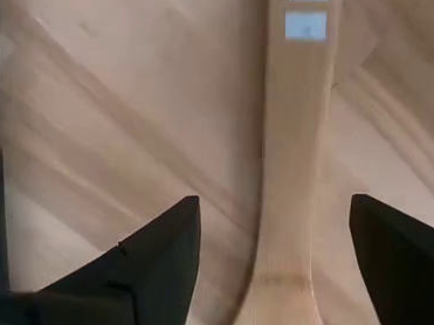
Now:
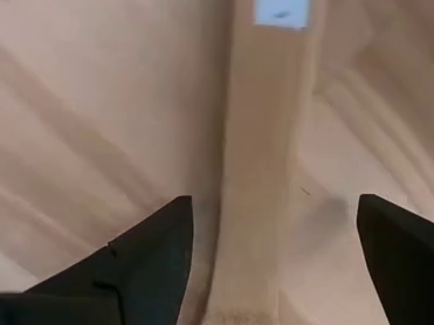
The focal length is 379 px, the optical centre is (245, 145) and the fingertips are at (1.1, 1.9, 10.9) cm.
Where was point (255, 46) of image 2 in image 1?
[286, 57]
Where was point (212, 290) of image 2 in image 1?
[256, 259]
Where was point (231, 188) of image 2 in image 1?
[269, 174]
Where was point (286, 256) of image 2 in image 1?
[317, 228]
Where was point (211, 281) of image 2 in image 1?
[255, 251]
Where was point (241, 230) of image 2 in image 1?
[281, 206]
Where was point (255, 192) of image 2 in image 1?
[291, 173]
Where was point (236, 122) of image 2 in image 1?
[273, 118]
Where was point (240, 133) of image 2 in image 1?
[277, 127]
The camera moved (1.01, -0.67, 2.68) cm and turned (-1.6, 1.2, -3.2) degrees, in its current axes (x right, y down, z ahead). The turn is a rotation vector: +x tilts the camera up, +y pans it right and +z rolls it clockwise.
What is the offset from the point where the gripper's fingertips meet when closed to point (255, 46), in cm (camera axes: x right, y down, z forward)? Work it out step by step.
Same point in image 1: (286, 57)
Lens distortion: small
Corrected for the turn = (286, 57) rotated by (1.6, -1.2, 3.2) degrees = (283, 48)
Parallax in x = 283 - 255 = 28 px
Pixels from centre = 283 - 245 = 38 px
Depth = (focal length · move right - pixels from centre · move ahead) / parallax = (379 · 1.01 - 38 · 2.68) / 28 = (382.79 - 101.84) / 28 = 280.95 / 28 = 10.0 cm
Right of the camera = (x - centre x) · depth / focal length = (255 - 245) · 10.0 / 379 = 0.3 cm
Down from the camera = (y - centre y) · depth / focal length = (46 - 145) · 10.0 / 379 = -2.6 cm
From the fingertips = (right, down, depth) - fingertips = (0.3, -2.6, 10.0) - (1.1, 1.9, 10.9) = (-0.8, -4.5, -0.9) cm
Would the fingertips close on that exact spot? no
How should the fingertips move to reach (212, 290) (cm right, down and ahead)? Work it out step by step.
Same point in image 1: (256, 259)
Lens distortion: small
Corrected for the turn = (256, 259) rotated by (1.6, -1.2, 3.2) degrees = (242, 248)
Parallax in y = 248 - 290 = -42 px
Pixels from centre = 248 - 145 = 103 px
Depth = (focal length · move down - pixels from centre · move ahead) / parallax = (379 · (-0.67) - 103 · 2.68) / (-42) = (-253.93 - 276.04) / (-42) = -529.97 / (-42) = 12.6 cm
Right of the camera = (x - centre x) · depth / focal length = (212 - 245) · 12.6 / 379 = -1.1 cm
Down from the camera = (y - centre y) · depth / focal length = (290 - 145) · 12.6 / 379 = 4.8 cm
From the fingertips = (right, down, depth) - fingertips = (-1.1, 4.8, 12.6) - (1.1, 1.9, 10.9) = (-2.2, 2.9, 1.7) cm
Would the fingertips close on that exact spot? no
